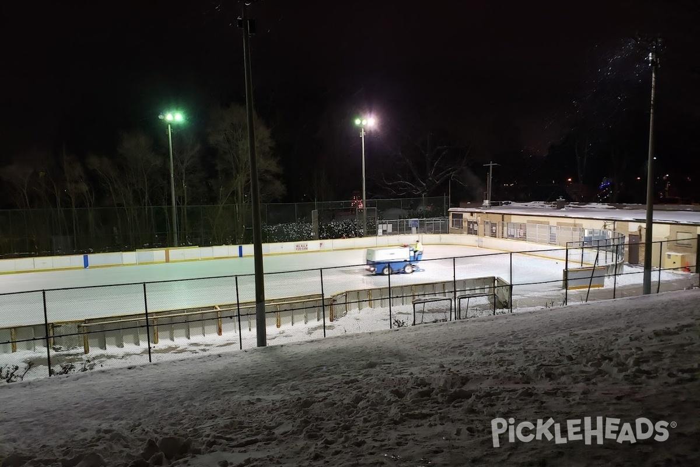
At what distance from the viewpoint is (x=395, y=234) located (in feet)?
145

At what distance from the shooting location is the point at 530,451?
3.86 meters

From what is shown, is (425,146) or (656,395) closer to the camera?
(656,395)

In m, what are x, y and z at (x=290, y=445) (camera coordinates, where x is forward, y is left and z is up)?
(4.62, 0.59, -2.11)

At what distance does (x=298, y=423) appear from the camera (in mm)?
5219

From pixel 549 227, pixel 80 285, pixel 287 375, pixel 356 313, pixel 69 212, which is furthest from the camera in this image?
pixel 69 212

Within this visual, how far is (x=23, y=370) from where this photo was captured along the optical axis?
1257 centimetres

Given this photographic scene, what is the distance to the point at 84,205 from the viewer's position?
45500 millimetres

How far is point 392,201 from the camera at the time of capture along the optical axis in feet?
170

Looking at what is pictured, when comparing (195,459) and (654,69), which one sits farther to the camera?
(654,69)

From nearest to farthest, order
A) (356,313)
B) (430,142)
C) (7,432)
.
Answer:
(7,432) → (356,313) → (430,142)

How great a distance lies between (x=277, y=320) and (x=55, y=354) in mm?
7070

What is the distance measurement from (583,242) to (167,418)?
24.5 meters

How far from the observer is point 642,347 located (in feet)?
22.2

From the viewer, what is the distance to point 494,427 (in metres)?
4.43

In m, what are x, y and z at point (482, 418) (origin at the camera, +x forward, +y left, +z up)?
(4.66, -1.34, -1.86)

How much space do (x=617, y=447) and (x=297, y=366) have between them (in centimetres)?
613

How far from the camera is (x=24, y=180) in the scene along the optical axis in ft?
140

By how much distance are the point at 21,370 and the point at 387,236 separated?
32455mm

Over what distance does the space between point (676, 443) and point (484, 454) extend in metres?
1.50

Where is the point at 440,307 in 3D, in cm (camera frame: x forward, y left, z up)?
(1894, -372, -305)

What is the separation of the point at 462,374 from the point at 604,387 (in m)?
1.77

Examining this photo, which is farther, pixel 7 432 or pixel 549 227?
pixel 549 227
